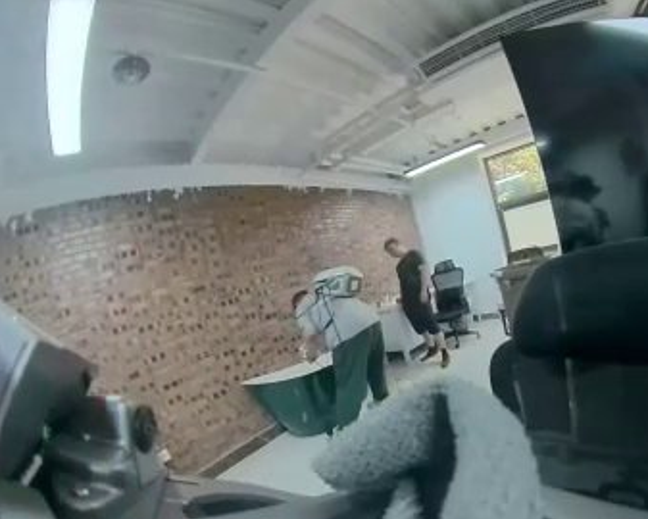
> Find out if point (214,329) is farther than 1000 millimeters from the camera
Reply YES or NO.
YES
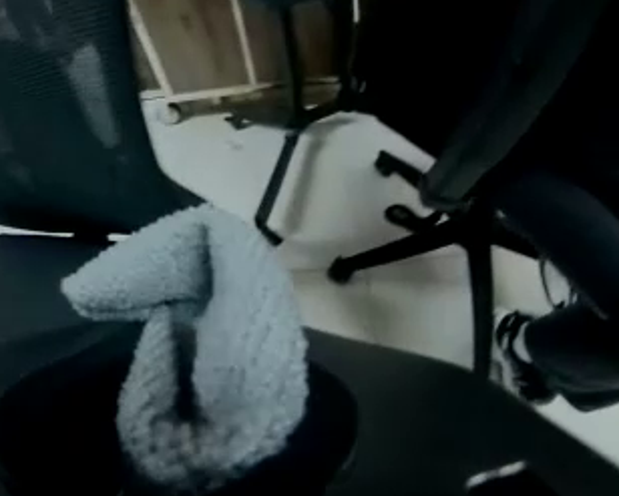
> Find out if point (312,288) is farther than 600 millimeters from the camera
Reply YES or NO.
YES
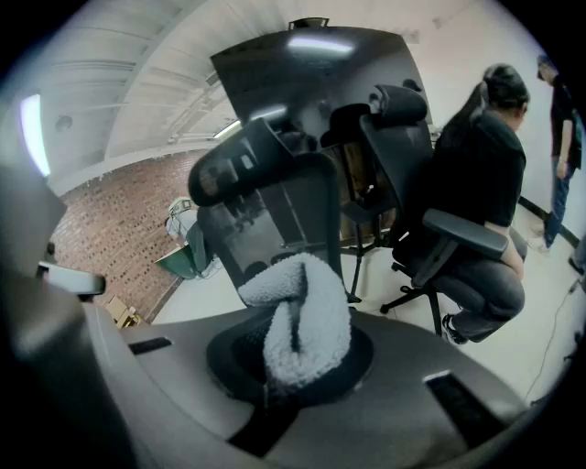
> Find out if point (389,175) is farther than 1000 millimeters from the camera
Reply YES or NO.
NO
